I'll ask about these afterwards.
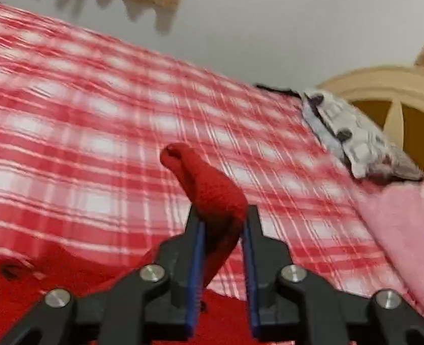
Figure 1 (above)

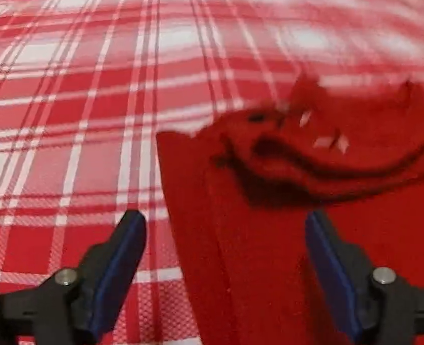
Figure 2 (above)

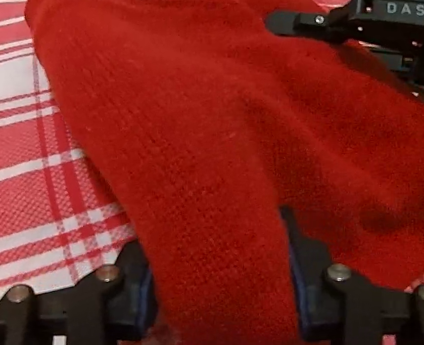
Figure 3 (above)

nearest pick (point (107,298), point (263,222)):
point (107,298)
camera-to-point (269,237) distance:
10cm
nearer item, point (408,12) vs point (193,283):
point (193,283)
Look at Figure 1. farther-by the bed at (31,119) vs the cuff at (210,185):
41cm
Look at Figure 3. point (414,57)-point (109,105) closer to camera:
point (109,105)
